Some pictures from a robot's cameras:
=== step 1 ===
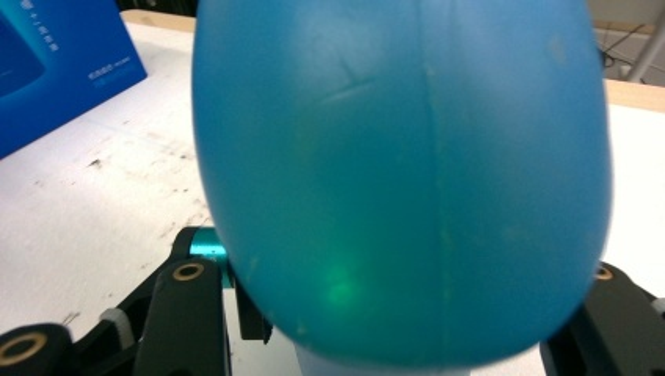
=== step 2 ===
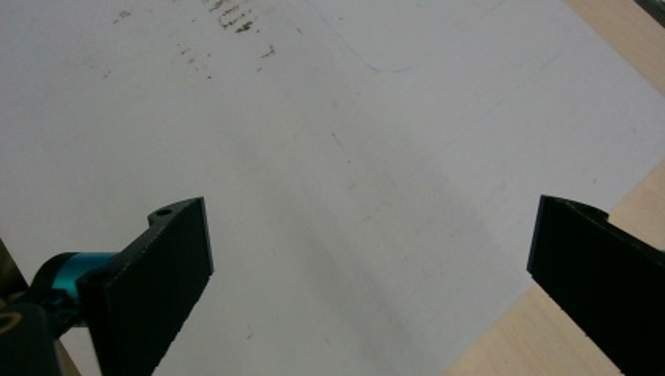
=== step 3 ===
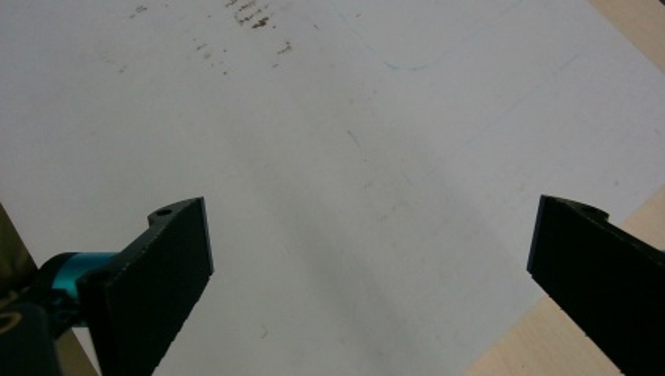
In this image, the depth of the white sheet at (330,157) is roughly 27 centimetres.
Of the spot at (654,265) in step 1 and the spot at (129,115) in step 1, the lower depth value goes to the spot at (654,265) in step 1.
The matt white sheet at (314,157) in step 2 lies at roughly 27 centimetres from the camera.
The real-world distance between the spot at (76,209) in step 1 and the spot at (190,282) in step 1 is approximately 23 centimetres.
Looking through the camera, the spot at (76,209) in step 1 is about 25 centimetres away.
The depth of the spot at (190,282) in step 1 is 7 centimetres.
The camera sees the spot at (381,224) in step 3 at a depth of 25 centimetres.
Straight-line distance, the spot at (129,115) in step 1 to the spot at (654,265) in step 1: 43 centimetres.
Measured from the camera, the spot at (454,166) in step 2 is 27 centimetres away.
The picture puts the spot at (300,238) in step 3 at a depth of 25 centimetres.
